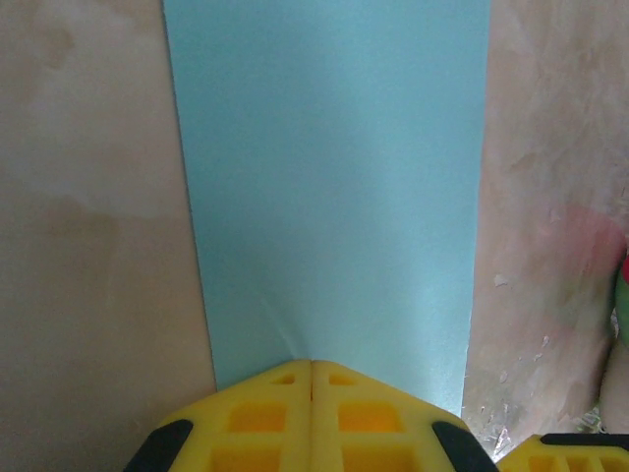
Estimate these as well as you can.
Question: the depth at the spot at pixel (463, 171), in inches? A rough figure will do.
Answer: Relative to the camera, the spot at pixel (463, 171) sits at a depth of 5 in.

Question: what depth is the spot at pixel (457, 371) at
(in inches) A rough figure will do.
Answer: The spot at pixel (457, 371) has a depth from the camera of 6 in.

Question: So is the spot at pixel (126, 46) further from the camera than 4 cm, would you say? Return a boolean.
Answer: true

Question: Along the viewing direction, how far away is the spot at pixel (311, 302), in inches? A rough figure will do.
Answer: The spot at pixel (311, 302) lies at roughly 4 in from the camera.

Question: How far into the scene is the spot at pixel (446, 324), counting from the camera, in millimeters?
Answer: From the viewpoint of this photo, the spot at pixel (446, 324) is 135 mm away.

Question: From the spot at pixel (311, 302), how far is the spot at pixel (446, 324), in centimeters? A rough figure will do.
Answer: The distance of the spot at pixel (311, 302) from the spot at pixel (446, 324) is about 7 cm.

